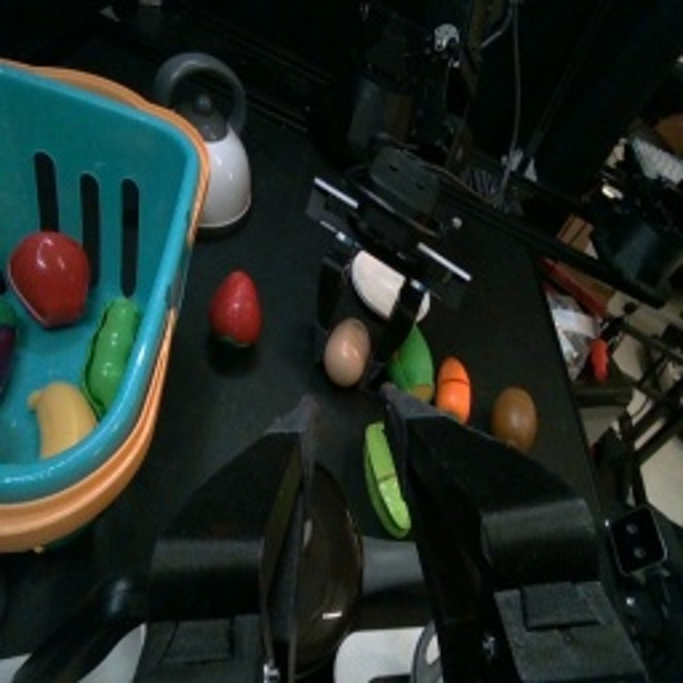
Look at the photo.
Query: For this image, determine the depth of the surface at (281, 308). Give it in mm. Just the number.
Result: 437
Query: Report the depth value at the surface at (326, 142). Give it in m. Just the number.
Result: 0.636
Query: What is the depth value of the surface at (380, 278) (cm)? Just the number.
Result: 49.8
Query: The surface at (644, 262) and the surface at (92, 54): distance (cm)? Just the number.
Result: 89.0
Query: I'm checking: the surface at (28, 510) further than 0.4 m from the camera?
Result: no
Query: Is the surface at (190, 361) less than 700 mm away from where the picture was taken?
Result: yes
